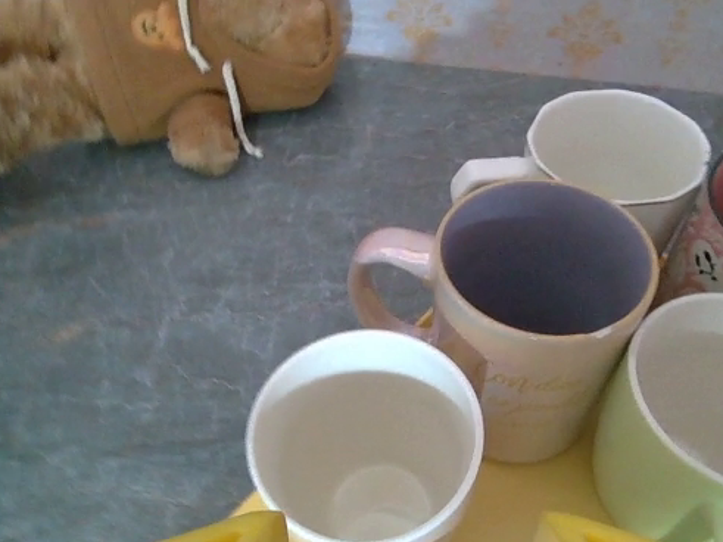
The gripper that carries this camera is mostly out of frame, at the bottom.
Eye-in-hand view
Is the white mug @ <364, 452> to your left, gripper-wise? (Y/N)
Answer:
Y
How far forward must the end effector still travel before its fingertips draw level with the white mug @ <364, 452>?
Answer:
~15.5 centimetres
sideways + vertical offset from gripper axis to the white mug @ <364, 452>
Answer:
left: 2.3 centimetres; down: 10.7 centimetres
